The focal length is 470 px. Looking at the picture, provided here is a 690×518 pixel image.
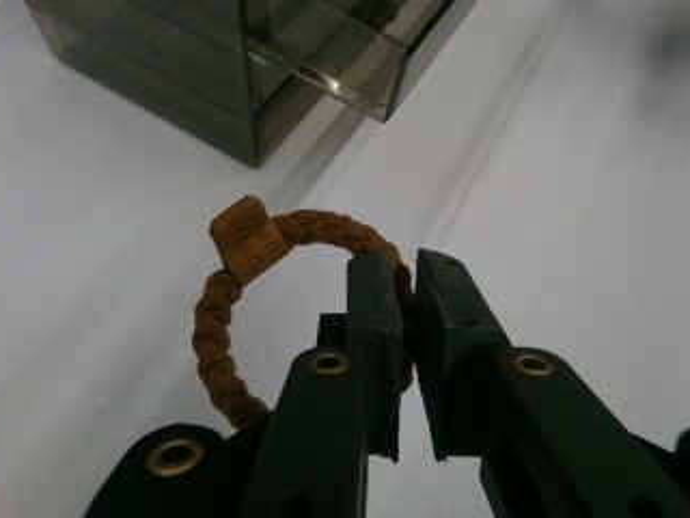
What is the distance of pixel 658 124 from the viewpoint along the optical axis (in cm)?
29.7

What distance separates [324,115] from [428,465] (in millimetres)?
188

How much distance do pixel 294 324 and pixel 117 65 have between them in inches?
6.11

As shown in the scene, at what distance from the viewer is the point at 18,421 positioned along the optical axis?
18.0 cm

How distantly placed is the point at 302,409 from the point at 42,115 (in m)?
0.25

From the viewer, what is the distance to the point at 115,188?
22.9cm

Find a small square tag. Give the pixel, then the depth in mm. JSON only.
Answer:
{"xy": [249, 238], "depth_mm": 91}

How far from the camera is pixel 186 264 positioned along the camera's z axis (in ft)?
0.71

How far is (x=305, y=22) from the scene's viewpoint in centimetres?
15.9

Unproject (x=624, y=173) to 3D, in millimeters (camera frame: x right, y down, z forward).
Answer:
(167, -51, 273)

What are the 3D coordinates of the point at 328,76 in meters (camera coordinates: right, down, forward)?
(-0.006, -0.066, 0.170)

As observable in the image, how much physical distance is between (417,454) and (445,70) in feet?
0.75

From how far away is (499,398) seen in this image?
0.07m

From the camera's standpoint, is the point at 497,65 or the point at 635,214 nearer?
the point at 635,214

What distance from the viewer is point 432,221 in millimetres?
243

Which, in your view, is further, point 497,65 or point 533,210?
point 497,65

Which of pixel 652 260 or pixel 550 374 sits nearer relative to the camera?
pixel 550 374

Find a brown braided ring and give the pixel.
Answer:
[227, 314]

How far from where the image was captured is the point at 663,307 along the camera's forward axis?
0.768ft
